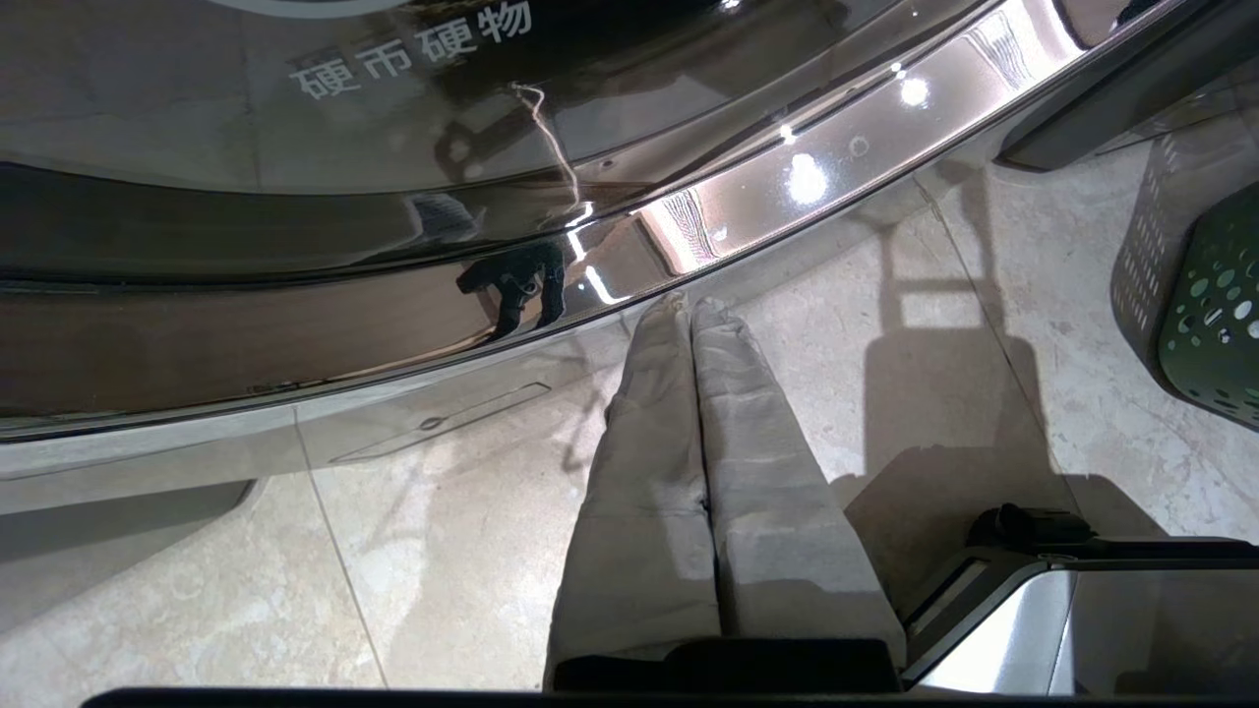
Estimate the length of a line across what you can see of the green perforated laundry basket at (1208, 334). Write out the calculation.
True span ~ 19.2 cm
Edge pixels: (1208, 210), (1208, 408)
Span in the image = 408 - 210 = 198 px
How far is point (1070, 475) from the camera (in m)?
0.625
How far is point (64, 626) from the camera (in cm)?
60.8
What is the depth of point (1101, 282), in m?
0.646
